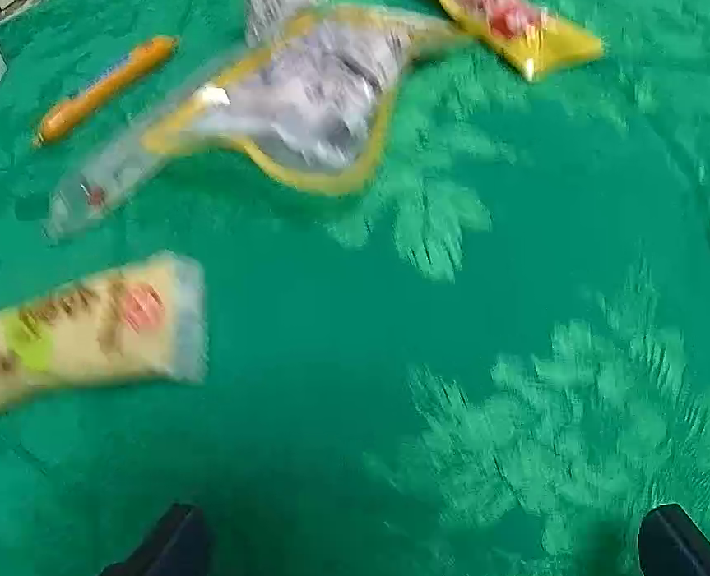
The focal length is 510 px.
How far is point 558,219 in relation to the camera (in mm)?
171

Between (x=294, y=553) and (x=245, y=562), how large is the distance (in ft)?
0.044

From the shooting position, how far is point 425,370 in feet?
0.462

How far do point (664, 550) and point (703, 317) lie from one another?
0.316ft

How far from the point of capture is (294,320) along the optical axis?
0.506 ft

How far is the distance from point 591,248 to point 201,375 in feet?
0.442

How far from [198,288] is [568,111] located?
0.577 ft

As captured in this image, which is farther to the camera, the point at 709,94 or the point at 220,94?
the point at 709,94

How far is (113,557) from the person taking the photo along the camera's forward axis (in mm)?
115

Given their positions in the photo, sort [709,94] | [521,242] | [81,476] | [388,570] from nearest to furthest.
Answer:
[388,570]
[81,476]
[521,242]
[709,94]

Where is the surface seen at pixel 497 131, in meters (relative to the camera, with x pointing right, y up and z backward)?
(0.058, 0.068, -0.202)

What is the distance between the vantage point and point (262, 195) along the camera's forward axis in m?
0.188

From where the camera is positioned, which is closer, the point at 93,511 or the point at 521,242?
the point at 93,511

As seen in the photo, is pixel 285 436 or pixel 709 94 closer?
pixel 285 436

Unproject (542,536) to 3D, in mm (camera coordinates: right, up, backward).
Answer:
(46, -62, -110)

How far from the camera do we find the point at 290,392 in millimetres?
140

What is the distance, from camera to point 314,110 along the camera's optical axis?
0.184 m

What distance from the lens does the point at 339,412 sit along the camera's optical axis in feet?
0.445

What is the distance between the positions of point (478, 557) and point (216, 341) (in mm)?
98

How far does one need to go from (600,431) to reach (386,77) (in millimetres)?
158

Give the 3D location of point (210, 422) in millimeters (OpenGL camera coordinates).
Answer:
(-42, -37, -137)

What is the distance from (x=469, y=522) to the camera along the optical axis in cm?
11.5

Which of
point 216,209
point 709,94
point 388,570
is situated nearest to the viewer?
point 388,570
